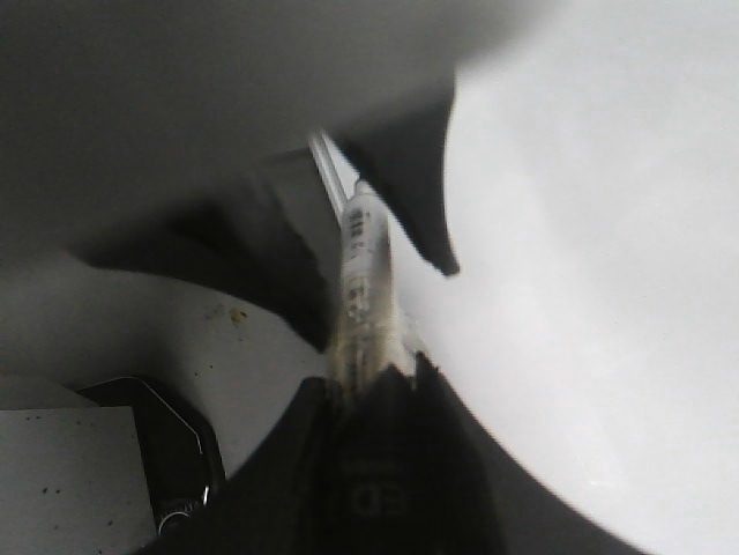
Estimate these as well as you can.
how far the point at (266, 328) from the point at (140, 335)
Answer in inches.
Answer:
roughly 9.0in
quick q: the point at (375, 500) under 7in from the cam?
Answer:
Yes.
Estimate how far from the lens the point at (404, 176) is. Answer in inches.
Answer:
6.4in or so.
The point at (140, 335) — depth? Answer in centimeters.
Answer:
That's 105.8cm.
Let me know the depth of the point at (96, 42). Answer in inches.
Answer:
5.6in or so.
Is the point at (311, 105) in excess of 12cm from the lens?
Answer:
Yes.
